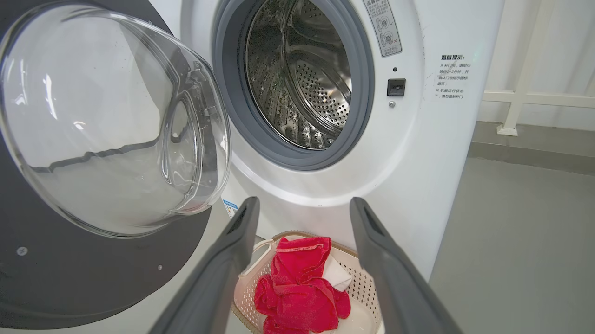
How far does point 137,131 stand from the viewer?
0.856 ft

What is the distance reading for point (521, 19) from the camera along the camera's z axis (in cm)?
80.6

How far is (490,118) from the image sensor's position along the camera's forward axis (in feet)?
3.277

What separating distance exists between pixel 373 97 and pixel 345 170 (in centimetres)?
14.7

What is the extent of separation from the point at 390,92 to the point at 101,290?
17.12 inches

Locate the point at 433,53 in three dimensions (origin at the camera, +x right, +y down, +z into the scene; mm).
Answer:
(154, -128, 255)

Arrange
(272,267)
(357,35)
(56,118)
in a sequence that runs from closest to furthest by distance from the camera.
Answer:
(56,118) → (357,35) → (272,267)

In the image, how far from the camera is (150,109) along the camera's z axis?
274 mm

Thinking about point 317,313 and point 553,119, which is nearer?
point 317,313

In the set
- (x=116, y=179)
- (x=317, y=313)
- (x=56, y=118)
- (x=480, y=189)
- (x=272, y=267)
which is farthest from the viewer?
(x=480, y=189)

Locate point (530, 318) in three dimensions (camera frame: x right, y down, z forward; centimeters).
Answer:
(48.6, 31.9, 44.4)

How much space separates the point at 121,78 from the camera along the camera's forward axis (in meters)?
0.245

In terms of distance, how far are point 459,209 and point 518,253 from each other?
185 mm

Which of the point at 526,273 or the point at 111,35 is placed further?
the point at 526,273

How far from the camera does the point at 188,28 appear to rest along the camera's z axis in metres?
0.462

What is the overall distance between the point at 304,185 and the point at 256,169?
0.452 feet

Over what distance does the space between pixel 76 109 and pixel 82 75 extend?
0.035 meters

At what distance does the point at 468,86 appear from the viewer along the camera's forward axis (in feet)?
0.831

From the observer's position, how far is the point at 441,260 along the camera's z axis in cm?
59.1

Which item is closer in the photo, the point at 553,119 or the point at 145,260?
the point at 145,260

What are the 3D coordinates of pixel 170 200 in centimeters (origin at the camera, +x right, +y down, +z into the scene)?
(-16.9, 4.7, 30.1)

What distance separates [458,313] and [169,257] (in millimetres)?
588

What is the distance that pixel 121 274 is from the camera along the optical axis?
27.6 centimetres
